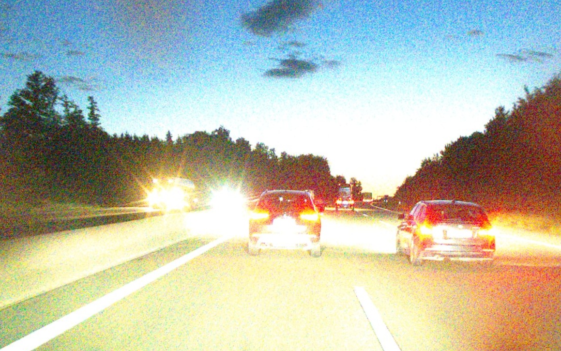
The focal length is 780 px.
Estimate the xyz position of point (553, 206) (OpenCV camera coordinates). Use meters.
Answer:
(16.17, 1.73, 45.64)

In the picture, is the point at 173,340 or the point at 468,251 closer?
the point at 173,340

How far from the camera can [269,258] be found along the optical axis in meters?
18.4

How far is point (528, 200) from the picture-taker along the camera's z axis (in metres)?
53.3

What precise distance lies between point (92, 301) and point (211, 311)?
1813 mm

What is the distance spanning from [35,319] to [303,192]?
8625mm

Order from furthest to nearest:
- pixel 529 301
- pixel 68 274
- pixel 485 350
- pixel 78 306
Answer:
pixel 68 274
pixel 529 301
pixel 78 306
pixel 485 350

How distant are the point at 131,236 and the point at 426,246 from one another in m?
7.05

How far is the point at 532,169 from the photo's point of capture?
66.5 meters

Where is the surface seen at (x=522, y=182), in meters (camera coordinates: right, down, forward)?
(19.75, 0.57, 62.99)

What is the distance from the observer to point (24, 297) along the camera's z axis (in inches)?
432

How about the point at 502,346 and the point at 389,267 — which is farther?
the point at 389,267

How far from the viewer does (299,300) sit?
37.0ft

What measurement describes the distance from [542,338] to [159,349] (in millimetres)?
4133

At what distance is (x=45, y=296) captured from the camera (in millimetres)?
11464

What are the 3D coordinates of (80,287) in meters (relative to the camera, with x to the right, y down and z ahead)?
(-3.14, 1.69, 12.42)

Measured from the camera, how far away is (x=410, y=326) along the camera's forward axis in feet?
30.0

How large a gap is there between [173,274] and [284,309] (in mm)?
4693

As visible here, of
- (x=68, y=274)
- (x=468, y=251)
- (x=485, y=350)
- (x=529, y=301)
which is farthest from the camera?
(x=468, y=251)

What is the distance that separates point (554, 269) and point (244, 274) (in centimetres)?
680

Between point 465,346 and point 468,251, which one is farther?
point 468,251

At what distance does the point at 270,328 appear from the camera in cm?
891

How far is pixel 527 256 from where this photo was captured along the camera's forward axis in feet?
65.2
